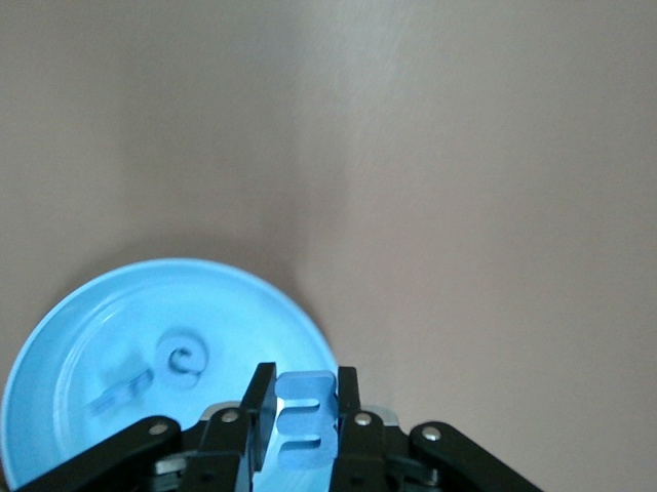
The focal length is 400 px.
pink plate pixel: no pink plate in this image
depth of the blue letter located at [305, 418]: 14.6 cm
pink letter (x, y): no pink letter visible
